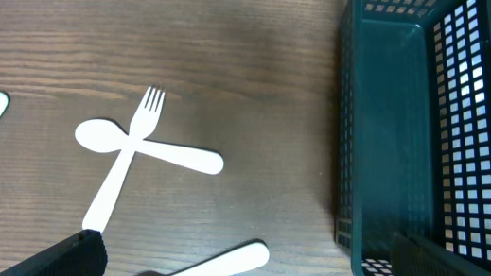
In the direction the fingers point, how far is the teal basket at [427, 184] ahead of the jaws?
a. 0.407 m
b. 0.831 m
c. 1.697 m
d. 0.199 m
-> d
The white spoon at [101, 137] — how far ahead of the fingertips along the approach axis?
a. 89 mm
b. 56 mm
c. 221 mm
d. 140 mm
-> c
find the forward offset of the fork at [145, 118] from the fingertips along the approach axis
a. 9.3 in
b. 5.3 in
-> a
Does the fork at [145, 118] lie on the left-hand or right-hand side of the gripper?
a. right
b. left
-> b
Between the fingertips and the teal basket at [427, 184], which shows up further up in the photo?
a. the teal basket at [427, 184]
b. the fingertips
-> a
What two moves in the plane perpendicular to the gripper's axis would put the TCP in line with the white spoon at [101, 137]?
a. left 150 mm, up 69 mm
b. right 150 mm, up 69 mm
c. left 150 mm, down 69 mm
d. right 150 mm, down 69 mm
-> c
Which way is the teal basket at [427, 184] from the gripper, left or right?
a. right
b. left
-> a
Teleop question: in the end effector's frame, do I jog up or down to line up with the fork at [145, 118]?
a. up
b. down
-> b
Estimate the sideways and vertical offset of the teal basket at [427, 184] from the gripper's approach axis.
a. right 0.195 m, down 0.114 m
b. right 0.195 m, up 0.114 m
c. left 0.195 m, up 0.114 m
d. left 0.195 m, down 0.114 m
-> a
